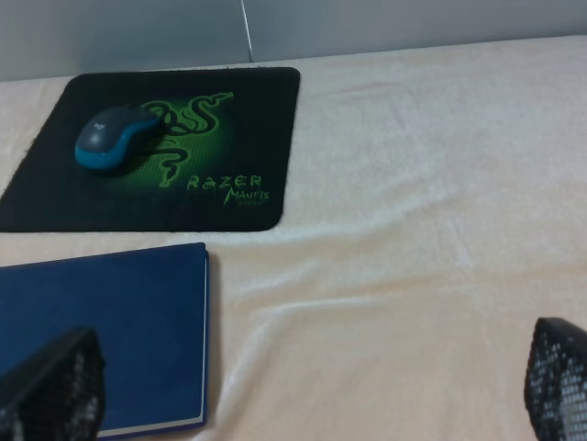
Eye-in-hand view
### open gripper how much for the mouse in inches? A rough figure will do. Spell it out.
two inches

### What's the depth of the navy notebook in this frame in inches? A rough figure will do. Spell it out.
seventeen inches

